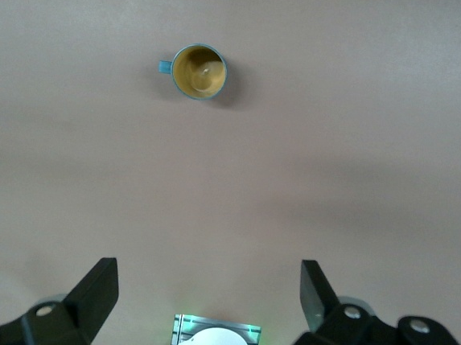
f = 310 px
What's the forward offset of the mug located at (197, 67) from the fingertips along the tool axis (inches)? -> around 16.4 in
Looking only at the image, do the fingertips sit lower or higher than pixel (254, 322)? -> higher
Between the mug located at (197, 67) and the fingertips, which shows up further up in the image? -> the mug located at (197, 67)
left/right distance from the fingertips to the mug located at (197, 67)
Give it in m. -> 0.049 m to the left
